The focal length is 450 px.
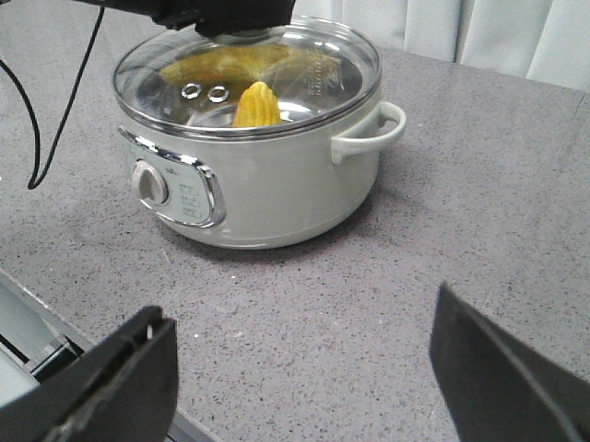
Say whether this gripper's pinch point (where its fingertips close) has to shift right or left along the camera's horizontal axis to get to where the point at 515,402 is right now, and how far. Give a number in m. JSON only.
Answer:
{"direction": "right", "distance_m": 0.034}

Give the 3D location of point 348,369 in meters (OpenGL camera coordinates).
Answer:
(0.042, -0.118, -0.336)

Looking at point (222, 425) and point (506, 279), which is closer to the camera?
point (222, 425)

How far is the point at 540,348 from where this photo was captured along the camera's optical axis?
34.3 centimetres

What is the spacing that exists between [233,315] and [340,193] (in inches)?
5.36

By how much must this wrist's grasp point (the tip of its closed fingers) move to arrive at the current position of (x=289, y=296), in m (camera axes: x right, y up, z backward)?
(-0.006, -0.041, -0.270)

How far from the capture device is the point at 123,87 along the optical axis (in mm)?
397

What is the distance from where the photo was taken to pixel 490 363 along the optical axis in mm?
85

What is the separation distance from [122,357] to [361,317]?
0.300m

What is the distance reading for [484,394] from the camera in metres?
0.088

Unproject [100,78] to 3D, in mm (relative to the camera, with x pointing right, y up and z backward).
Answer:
(-300, 206, -716)

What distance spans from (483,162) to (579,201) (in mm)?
102

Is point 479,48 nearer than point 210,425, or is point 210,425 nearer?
point 210,425

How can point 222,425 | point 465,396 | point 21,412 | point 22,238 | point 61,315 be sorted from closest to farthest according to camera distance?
1. point 21,412
2. point 465,396
3. point 222,425
4. point 61,315
5. point 22,238

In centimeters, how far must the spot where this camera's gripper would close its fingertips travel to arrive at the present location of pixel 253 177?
23.8

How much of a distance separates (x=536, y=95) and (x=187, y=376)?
576mm

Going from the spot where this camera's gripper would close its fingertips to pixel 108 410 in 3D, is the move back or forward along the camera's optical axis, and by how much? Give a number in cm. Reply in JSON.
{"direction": "back", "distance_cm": 3.6}

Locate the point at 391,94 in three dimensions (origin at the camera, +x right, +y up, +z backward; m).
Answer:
(0.140, 0.164, -0.644)

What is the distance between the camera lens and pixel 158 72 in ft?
1.465

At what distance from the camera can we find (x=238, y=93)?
1.619 ft

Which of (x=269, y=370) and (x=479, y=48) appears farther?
(x=479, y=48)

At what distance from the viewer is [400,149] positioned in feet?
1.784

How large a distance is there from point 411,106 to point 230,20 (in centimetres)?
31.5

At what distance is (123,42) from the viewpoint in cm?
81.7

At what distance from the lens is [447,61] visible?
0.716 meters

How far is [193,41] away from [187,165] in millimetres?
199

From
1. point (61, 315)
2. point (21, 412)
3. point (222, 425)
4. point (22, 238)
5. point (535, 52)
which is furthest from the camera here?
point (535, 52)
